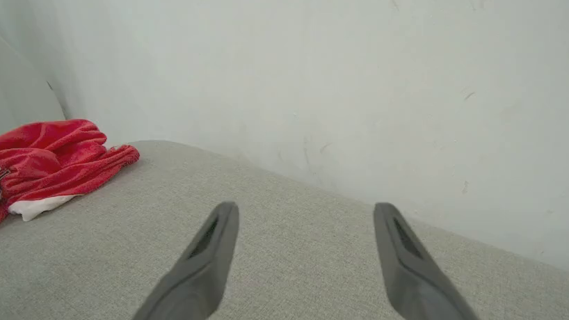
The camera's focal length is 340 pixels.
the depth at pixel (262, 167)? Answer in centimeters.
Roughly 68.1 cm from the viewpoint.
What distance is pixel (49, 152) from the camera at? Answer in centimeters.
The depth is 40.2 cm.
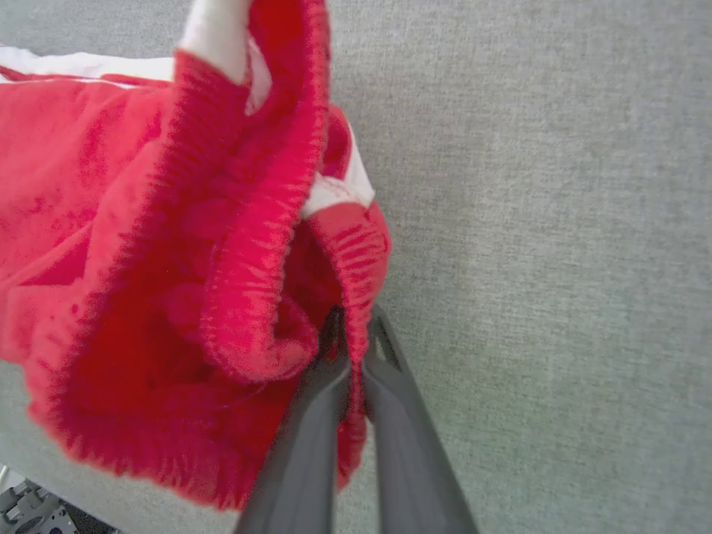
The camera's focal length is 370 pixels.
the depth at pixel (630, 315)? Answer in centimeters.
Roughly 10.7 cm from the viewpoint.
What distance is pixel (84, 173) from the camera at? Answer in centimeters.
The depth is 14.8 cm.
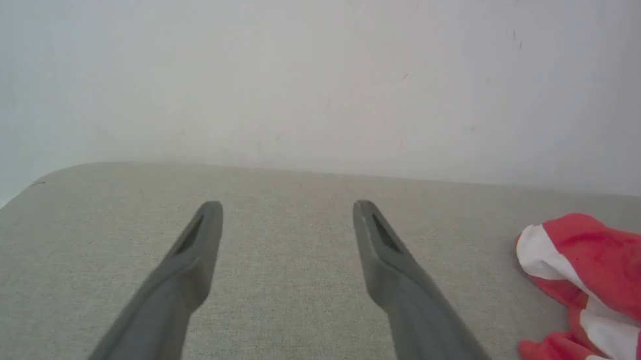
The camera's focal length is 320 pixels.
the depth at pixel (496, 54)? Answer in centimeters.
Roughly 54.1 cm from the viewpoint.
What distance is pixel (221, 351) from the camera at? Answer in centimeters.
The depth is 21.6 cm.
